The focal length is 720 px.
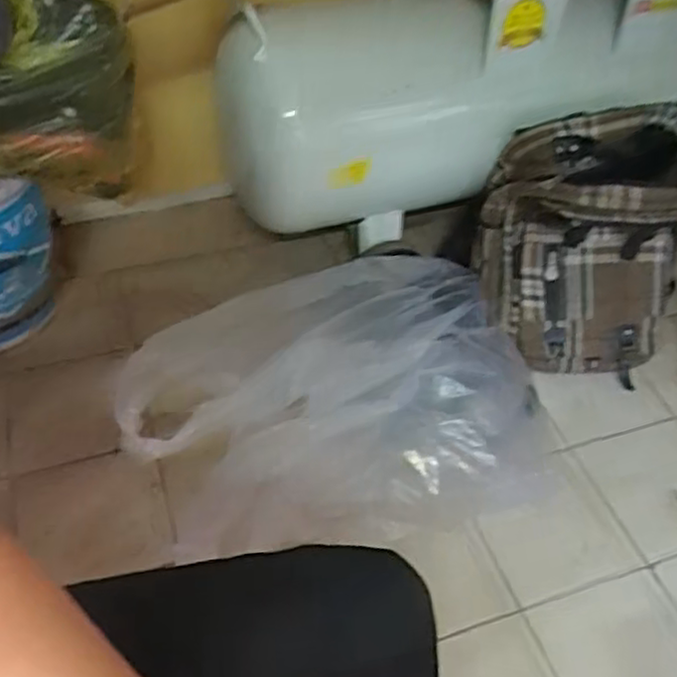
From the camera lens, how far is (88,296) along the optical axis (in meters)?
1.301

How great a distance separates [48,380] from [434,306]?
60.8 centimetres

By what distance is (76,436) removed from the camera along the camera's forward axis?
3.629ft

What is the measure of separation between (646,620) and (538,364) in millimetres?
381

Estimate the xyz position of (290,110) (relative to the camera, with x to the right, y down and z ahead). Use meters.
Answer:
(-0.068, -0.322, 1.016)

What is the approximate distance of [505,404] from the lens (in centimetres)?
98.2

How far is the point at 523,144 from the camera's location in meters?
0.997

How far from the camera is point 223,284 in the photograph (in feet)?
4.407

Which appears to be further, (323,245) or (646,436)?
(323,245)

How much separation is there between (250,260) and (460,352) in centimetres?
51.9

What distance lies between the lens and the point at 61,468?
101.0 cm

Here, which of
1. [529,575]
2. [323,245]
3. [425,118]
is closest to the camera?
[529,575]

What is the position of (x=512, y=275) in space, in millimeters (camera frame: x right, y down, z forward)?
(271, -98, 1119)

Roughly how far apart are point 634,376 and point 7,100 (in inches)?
37.00

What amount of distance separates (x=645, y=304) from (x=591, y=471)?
0.267 meters

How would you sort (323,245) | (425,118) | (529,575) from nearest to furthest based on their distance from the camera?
(529,575)
(425,118)
(323,245)

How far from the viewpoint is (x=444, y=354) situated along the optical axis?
958mm

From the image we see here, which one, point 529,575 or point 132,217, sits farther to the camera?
point 132,217

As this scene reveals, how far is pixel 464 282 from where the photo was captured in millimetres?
1087

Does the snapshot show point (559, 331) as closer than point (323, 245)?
Yes

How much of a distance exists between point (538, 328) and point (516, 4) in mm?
450

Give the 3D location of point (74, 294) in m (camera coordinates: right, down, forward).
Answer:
(-0.477, -0.080, 1.301)

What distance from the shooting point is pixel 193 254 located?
1.340m
